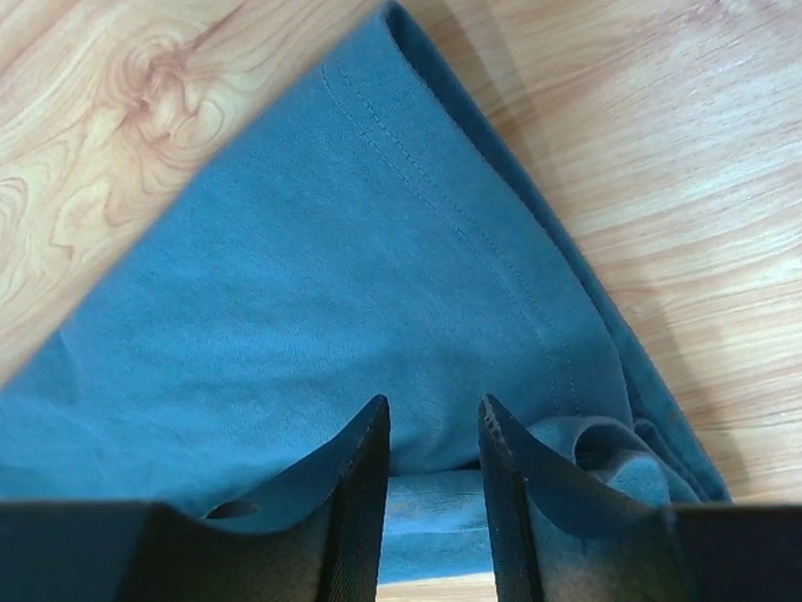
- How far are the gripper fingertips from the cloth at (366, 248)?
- approximately 2.0 inches
